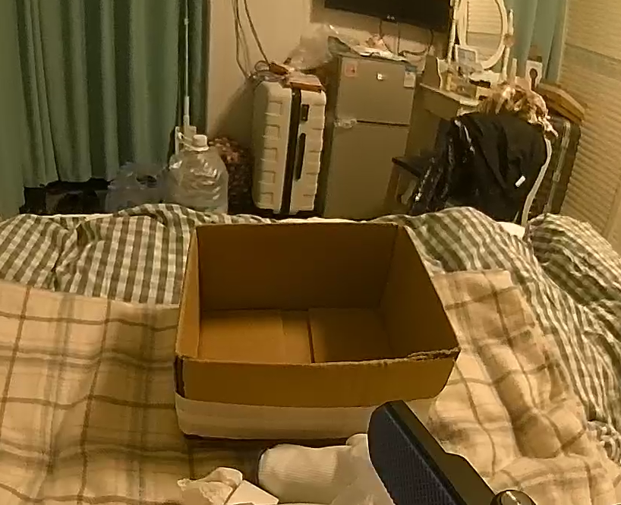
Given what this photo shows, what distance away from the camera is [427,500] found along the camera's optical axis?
83 millimetres

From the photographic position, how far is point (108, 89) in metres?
2.043

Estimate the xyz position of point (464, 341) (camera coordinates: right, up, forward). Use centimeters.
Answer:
(17.7, -9.4, 49.8)

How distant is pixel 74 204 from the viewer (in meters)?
1.976

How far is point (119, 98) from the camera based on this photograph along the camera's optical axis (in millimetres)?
2103

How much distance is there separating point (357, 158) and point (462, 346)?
1.739 meters

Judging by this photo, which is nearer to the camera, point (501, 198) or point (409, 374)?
point (409, 374)

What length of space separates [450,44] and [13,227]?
2402 mm

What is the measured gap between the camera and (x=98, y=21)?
6.154 feet

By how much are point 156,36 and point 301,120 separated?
2.804ft

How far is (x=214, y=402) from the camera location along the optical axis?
32.4cm

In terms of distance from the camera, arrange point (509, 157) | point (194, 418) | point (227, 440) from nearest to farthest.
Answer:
point (194, 418) → point (227, 440) → point (509, 157)

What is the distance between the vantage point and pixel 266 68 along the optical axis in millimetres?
2154

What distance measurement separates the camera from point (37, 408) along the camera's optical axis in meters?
0.343

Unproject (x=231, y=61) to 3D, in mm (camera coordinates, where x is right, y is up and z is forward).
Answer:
(-348, 941, 2155)

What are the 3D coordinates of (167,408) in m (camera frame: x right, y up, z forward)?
(-0.121, -0.139, 0.381)

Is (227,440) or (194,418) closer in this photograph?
(194,418)

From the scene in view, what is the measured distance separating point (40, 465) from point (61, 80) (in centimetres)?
217.0

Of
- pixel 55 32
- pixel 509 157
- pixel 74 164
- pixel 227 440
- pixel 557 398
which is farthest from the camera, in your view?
pixel 74 164

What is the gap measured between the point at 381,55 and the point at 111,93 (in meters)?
1.312

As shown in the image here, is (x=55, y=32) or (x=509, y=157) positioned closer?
(x=509, y=157)

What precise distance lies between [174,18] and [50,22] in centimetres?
60.8

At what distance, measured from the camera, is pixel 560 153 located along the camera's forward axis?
8.006 feet
